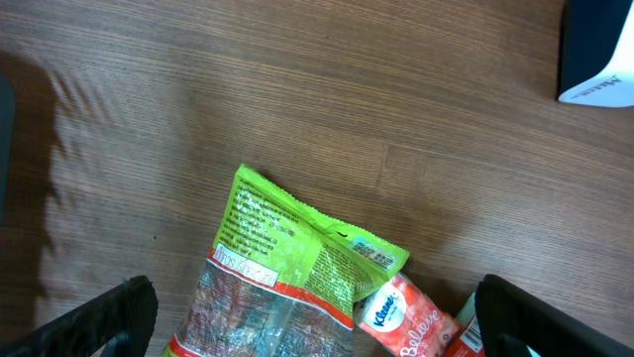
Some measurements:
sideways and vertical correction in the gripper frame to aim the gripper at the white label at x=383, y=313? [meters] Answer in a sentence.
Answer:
The alignment correction needed for the white label at x=383, y=313 in gripper coordinates is 0.051 m to the right and 0.127 m down.
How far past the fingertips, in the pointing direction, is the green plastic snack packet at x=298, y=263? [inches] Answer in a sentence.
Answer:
Counting only the direction the gripper points, the green plastic snack packet at x=298, y=263 is ahead of the jaw tips by 4.1 in.
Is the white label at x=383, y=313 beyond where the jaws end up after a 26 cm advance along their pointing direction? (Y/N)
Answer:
N
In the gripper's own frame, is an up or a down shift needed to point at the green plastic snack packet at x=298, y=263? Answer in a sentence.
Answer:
In the gripper's own frame, pointing straight at the green plastic snack packet at x=298, y=263 requires the gripper to move down.
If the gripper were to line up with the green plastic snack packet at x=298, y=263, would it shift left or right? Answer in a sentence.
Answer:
Measured against the claw, the green plastic snack packet at x=298, y=263 lies left.
